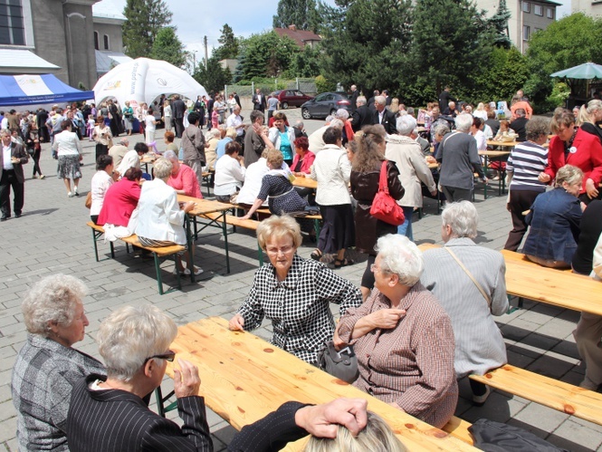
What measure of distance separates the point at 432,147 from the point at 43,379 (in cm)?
1114

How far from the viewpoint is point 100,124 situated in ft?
47.7

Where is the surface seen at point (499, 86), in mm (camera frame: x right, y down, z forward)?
(12523, -8806, 34621)

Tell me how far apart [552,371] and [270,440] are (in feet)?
10.2

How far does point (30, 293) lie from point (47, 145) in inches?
980

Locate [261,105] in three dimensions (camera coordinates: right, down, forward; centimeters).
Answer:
(-200, -606, 2775)

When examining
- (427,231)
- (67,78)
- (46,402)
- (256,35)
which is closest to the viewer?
(46,402)

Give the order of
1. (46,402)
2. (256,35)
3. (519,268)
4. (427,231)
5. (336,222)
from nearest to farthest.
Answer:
(46,402) → (519,268) → (336,222) → (427,231) → (256,35)

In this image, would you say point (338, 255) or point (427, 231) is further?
point (427, 231)

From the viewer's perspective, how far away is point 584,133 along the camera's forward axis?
601cm

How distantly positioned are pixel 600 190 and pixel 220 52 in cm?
7671

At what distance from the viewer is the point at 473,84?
110 feet

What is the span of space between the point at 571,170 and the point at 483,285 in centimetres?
206

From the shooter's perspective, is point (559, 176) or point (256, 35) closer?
point (559, 176)

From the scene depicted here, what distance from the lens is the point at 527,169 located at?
6.23 m

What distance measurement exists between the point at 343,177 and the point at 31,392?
4813 millimetres

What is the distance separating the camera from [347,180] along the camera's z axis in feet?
22.3

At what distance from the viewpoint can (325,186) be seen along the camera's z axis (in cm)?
685

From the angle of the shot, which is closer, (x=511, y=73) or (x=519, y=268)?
(x=519, y=268)

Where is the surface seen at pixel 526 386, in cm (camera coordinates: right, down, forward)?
(133, 94, 322)

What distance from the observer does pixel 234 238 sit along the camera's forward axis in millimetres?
8775

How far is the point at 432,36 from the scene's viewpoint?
31.6 meters

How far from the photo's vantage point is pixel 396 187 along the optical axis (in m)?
5.73
